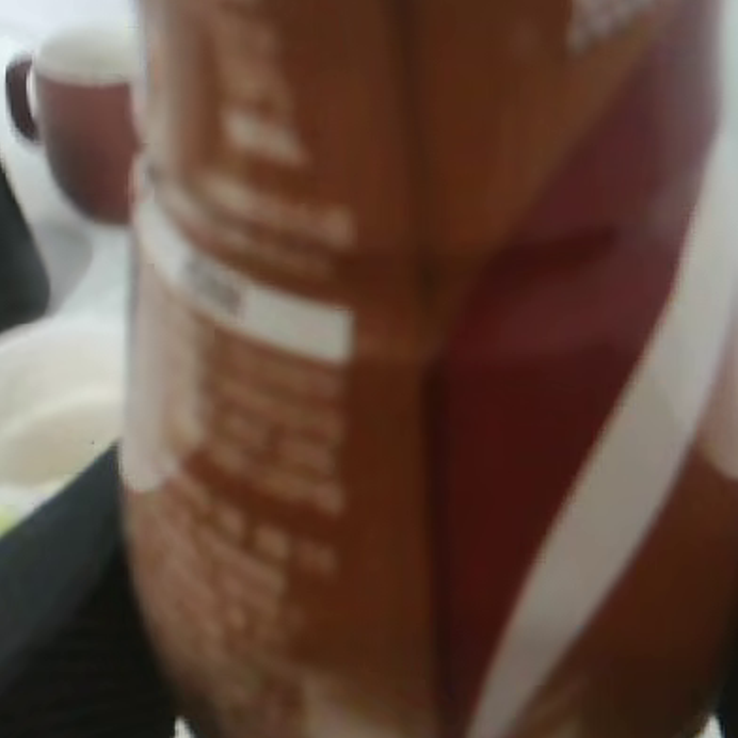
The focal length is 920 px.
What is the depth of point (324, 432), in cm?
6.1
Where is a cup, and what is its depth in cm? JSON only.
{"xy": [81, 72], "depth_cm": 52.9}
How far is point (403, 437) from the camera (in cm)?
6.1
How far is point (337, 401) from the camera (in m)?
0.061
